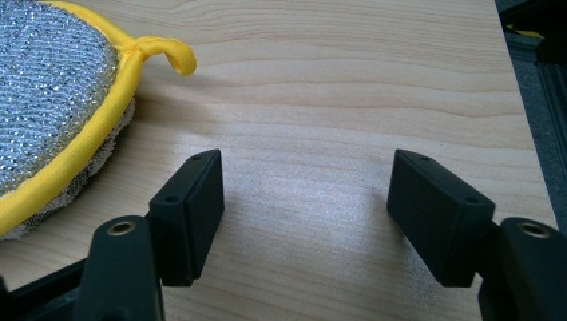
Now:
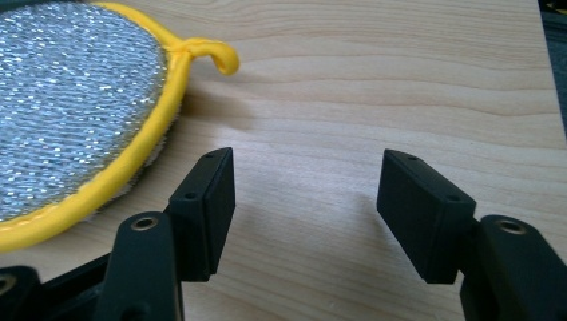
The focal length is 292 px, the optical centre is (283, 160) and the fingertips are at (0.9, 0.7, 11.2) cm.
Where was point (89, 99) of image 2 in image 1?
[21, 99]
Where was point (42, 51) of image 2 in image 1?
out of view
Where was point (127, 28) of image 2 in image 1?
[73, 26]
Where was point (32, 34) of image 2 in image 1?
out of view
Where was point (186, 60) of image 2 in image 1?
[137, 59]
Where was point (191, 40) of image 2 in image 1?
[144, 38]
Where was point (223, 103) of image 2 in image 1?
[182, 107]
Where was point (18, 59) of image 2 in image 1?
out of view
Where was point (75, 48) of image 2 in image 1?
[12, 46]
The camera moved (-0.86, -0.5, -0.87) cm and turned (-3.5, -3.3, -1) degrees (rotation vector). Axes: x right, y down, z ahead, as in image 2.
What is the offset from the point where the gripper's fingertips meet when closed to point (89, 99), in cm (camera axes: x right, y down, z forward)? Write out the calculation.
Match in image 1: (21, 99)
Lens distortion: small
With the camera's turn undone = (21, 99) rotated by (3.5, 3.3, 1) degrees = (48, 79)
Parallax in x = 48 - 89 = -41 px
Pixels from centre = 48 - 283 = -235 px
Depth = (focal length * move right - pixels from centre * move ahead) / parallax = (292 * (-0.86) - (-235) * (-0.87)) / (-41) = (-251.12 - 204.45) / (-41) = -455.57 / (-41) = 11.1 cm
Right of the camera = (x - centre x) * depth / focal length = (89 - 283) * 11.1 / 292 = -7.4 cm
Down from the camera = (y - centre y) * depth / focal length = (99 - 160) * 11.1 / 292 = -2.3 cm
Offset = (right, down, depth) - fingertips = (-7.4, -2.3, 11.1) - (0.9, 0.7, 11.2) = (-8.3, -3.0, -0.1) cm
Would the fingertips close on that exact spot? no
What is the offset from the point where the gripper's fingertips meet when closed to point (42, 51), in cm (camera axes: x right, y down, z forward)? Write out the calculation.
Match in image 1: out of view, so can't triangulate
Depth: about 12.0 cm
Right of the camera = (x - centre x) * depth / focal length = (42 - 283) * 12.0 / 292 = -9.9 cm
Down from the camera = (y - centre y) * depth / focal length = (51 - 160) * 12.0 / 292 = -4.5 cm
Offset = (right, down, depth) - fingertips = (-9.9, -4.5, 12.0) - (0.9, 0.7, 11.2) = (-10.8, -5.2, 0.8) cm
Would the fingertips close on that exact spot? no
